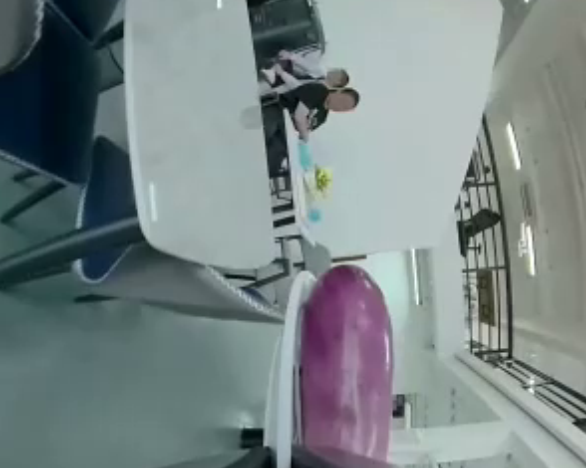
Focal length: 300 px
distance from camera to point [437, 327]:
4.60 metres
point [493, 419] camera distance:
2.54 metres
point [210, 277] distance from viewpoint:
0.48 metres
depth reading for point [100, 327]:
1.06 metres
point [375, 134] range from camera:
3.69 metres
less depth (point [307, 28] vs point [397, 56]):
point [307, 28]
Distance (point [375, 134], point [210, 277]):
3.65 metres
distance from point [493, 419] to point [100, 327]:
3.70 metres
